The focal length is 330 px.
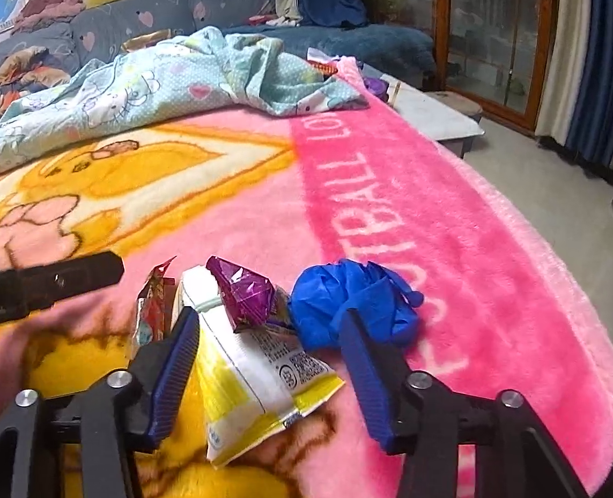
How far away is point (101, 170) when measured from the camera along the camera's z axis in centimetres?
33.6

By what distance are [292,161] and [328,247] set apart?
0.420 feet

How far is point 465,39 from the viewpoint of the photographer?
1.820 m

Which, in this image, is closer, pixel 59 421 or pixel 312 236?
pixel 59 421

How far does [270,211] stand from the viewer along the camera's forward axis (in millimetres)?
265

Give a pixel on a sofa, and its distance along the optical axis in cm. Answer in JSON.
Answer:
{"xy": [111, 28], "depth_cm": 167.5}

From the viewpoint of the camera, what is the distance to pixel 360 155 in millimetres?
330

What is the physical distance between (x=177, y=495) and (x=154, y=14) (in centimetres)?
278.3

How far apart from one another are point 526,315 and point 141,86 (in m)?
0.543

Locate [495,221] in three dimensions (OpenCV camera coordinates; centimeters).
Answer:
(16.4, -2.2, 25.0)

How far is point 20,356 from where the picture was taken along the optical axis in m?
0.154

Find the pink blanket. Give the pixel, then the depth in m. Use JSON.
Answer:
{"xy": [460, 258], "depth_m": 0.224}

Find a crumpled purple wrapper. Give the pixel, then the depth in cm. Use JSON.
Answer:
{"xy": [245, 293], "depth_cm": 12.9}

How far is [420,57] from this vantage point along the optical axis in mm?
1798

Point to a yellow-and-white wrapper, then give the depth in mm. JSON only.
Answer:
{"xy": [250, 376], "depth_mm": 136}

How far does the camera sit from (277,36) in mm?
1704

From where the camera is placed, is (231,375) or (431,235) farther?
(431,235)

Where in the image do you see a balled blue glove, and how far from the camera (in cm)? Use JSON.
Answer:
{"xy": [353, 296], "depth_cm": 15.9}

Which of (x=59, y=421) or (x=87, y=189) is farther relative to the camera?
(x=87, y=189)

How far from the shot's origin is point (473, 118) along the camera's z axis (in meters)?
1.353

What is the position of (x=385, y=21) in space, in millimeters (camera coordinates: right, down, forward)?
(694, -1811, 2146)

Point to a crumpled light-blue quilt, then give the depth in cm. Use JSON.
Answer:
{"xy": [164, 92], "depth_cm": 40.9}

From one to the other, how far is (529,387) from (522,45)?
237.6 centimetres
